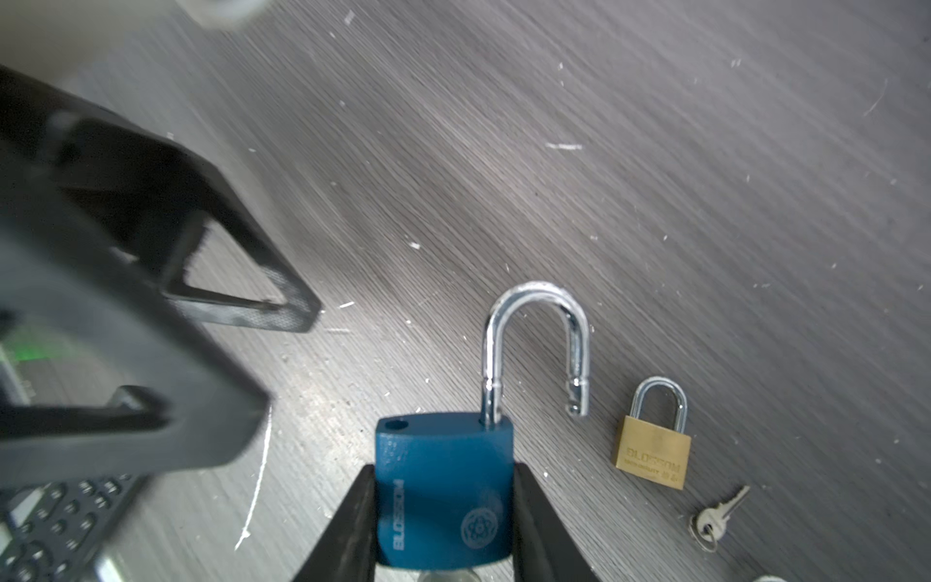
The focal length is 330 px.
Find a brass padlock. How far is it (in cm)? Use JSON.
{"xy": [651, 451], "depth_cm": 17.6}
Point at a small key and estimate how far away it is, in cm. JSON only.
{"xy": [709, 524], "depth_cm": 17.5}
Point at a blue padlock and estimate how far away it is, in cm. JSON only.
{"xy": [444, 455], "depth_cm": 7.6}
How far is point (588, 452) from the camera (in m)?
0.19
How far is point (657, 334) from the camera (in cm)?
19.4
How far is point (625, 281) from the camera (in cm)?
20.0
